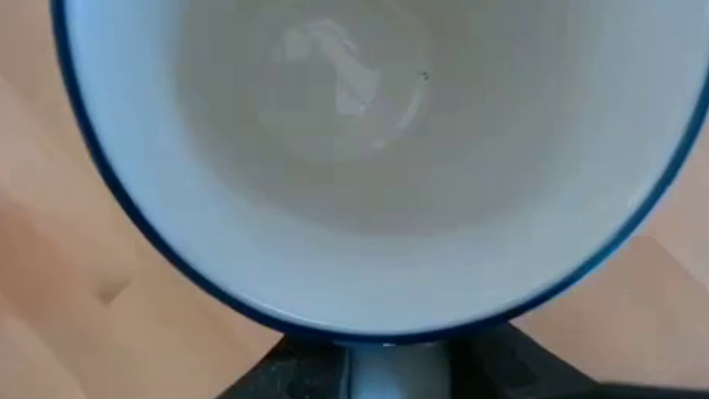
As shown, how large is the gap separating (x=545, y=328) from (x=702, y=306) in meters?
0.070

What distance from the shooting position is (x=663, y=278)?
0.240 metres

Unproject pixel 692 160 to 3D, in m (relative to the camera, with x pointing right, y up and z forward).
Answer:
(0.155, 0.018, 0.238)

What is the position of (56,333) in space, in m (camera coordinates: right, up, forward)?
(-0.175, -0.078, 0.285)

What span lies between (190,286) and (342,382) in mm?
226

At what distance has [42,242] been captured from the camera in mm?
285

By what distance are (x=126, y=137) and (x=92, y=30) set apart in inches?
0.58

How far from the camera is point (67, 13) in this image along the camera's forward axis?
0.064 metres

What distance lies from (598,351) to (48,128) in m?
0.318

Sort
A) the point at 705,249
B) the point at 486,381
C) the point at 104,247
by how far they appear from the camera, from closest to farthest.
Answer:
the point at 486,381
the point at 705,249
the point at 104,247

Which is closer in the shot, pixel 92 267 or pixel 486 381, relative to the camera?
pixel 486 381

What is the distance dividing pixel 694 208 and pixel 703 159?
23 mm

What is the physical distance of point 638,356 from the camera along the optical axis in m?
0.241

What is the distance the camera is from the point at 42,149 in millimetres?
284

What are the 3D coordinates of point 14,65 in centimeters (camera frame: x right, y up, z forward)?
(-19.8, 7.8, 28.7)

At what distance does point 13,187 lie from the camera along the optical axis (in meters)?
0.288

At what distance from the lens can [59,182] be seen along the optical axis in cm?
28.3

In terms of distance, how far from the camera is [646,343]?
0.791 feet

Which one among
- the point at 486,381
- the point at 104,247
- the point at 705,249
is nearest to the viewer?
the point at 486,381

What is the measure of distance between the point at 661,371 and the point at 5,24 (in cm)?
39.7

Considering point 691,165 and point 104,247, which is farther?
point 104,247

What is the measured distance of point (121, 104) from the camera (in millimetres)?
70

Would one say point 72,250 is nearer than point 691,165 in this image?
No
